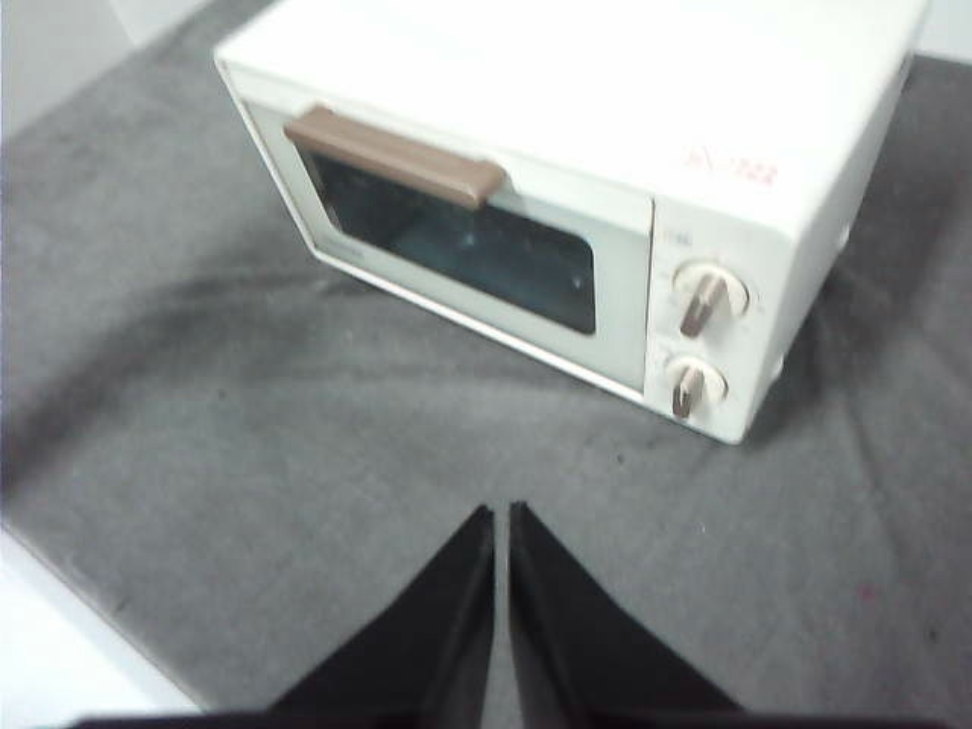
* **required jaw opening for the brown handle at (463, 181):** 0.025m.
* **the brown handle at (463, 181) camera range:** 0.347m.
